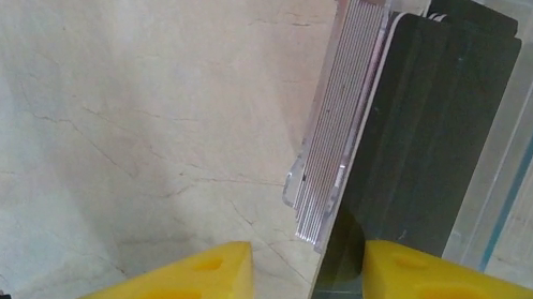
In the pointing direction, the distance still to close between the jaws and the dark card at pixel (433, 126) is 14 mm.
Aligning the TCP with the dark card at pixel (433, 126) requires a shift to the right.
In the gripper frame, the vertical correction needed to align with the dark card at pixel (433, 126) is 27 mm up.
